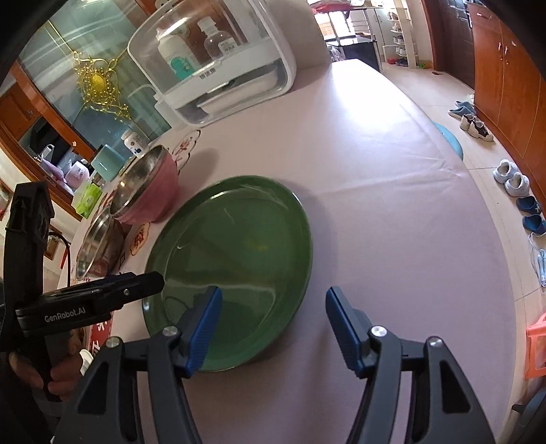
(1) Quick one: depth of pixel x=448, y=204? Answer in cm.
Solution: Approximately 11.8 centimeters.
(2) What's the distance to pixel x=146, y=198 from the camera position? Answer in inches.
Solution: Approximately 8.3 inches.
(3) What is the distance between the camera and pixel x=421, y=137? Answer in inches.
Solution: Approximately 6.1 inches.
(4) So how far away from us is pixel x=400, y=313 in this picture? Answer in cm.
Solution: Approximately 10.4 centimeters.
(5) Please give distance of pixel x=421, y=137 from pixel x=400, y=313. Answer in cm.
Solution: Approximately 17.2 centimeters.
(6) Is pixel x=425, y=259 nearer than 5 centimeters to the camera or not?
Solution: No.
